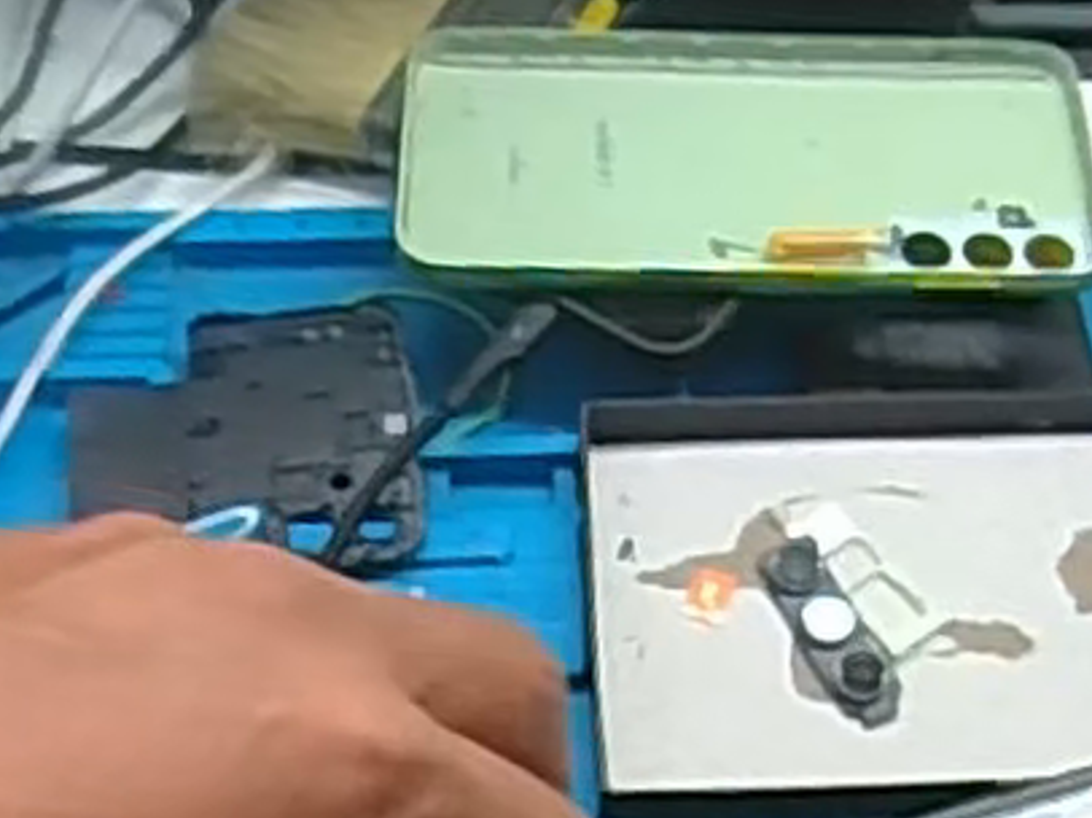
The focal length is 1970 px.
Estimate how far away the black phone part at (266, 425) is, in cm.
45.9
